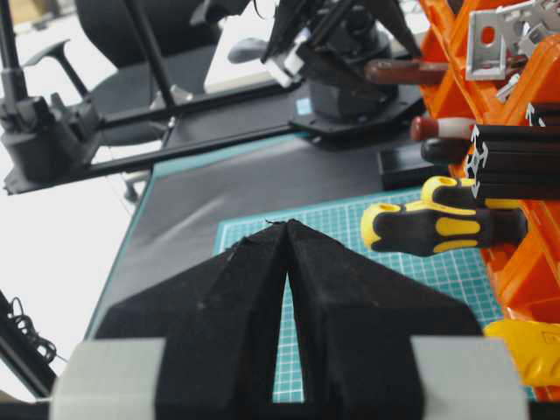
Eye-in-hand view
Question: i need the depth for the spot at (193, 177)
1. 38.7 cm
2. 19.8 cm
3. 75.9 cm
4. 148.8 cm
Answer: 3. 75.9 cm

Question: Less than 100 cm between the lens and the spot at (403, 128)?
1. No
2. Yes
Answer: 2. Yes

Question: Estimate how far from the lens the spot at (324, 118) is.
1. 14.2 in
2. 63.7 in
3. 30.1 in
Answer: 3. 30.1 in

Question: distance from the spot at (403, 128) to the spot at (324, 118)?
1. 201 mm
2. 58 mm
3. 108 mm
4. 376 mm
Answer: 3. 108 mm

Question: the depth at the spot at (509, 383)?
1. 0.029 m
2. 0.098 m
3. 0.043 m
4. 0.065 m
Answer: 4. 0.065 m

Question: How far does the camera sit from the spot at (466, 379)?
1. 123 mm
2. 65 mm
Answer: 2. 65 mm

